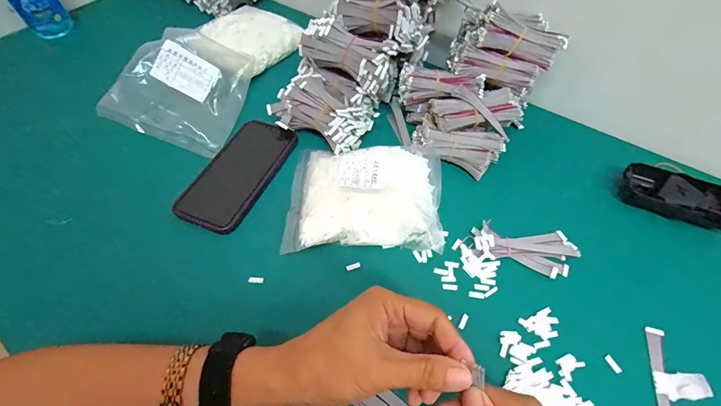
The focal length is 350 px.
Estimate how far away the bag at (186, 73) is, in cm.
49.6
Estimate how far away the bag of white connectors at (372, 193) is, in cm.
37.4
